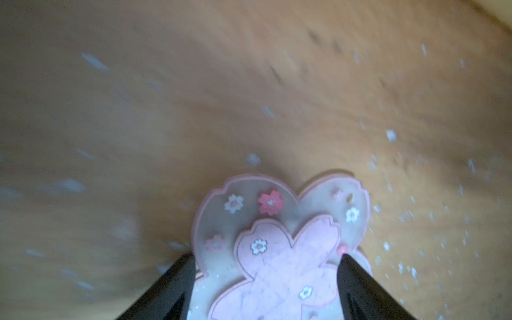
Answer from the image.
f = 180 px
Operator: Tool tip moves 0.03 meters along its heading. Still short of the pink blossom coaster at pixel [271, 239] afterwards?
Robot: No
